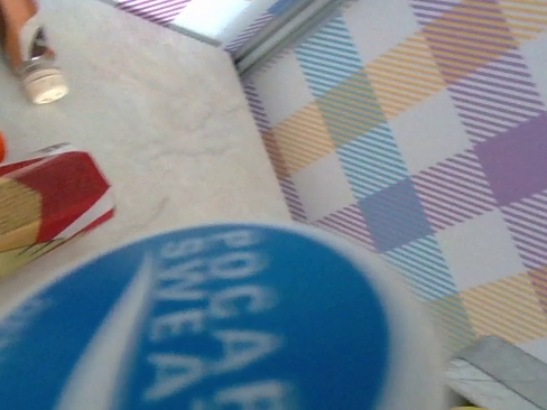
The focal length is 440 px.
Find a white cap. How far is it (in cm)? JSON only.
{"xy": [44, 85], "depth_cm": 36.7}
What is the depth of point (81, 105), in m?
0.42
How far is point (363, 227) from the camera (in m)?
0.68
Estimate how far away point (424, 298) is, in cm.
63.8
